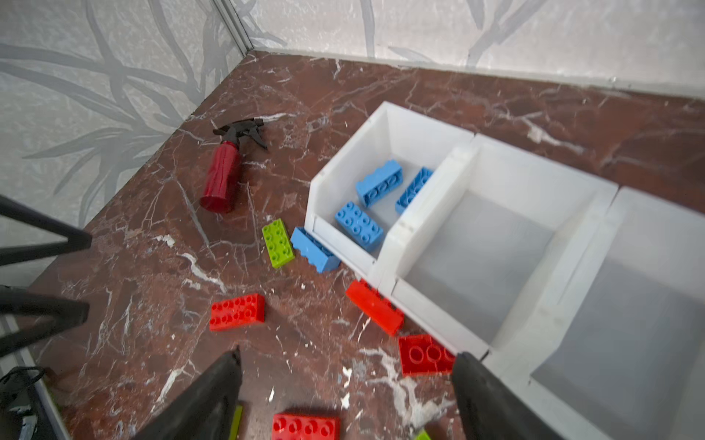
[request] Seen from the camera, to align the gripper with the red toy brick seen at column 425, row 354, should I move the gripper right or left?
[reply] Right
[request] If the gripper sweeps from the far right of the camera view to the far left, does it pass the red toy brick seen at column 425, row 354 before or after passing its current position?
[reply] Before
